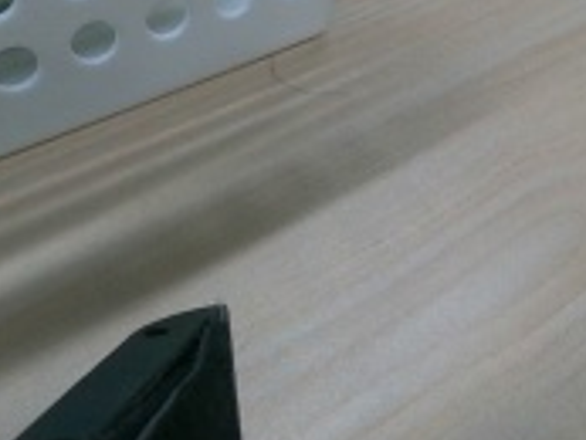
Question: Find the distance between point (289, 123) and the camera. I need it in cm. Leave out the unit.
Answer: 17.3

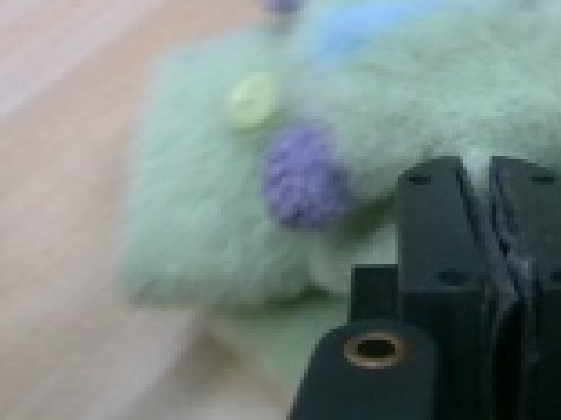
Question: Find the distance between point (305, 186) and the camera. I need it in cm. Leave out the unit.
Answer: 9.9

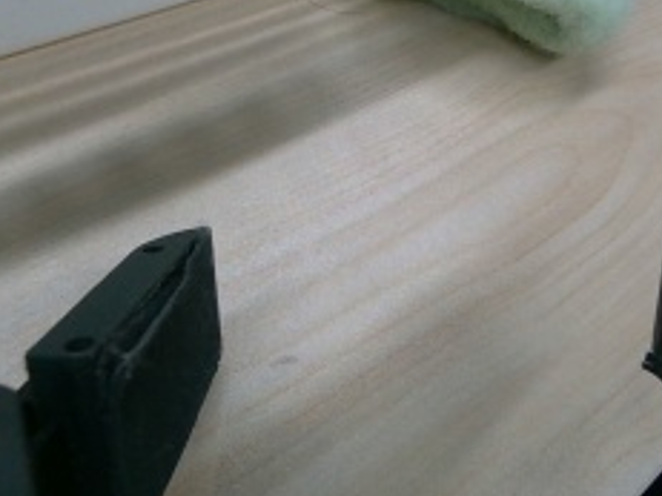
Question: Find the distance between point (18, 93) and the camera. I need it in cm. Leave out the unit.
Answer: 12.8

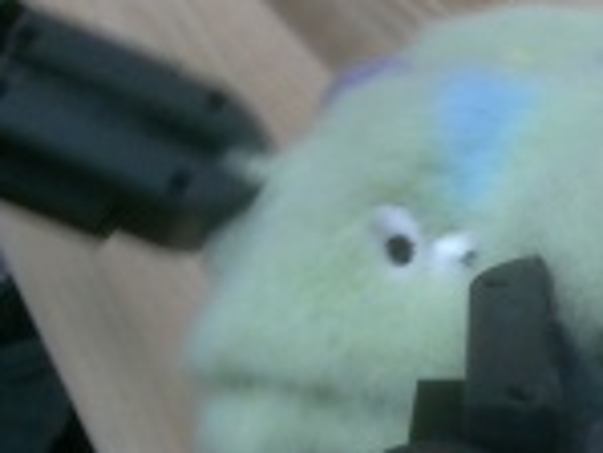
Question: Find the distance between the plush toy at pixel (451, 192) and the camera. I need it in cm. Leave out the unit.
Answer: 11.0

